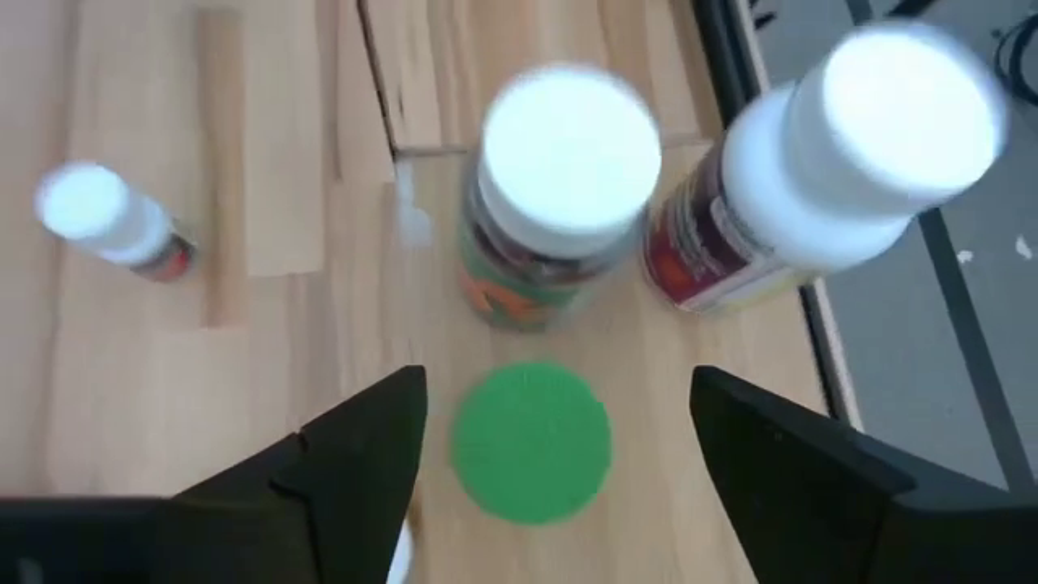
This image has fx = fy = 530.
Q: teleop here, will the green bottle fit between the pads at 3 cm open? Return a boolean.
A: False
Q: Report the depth value at the green bottle. I need it in centimeters.
A: 14.0 cm.
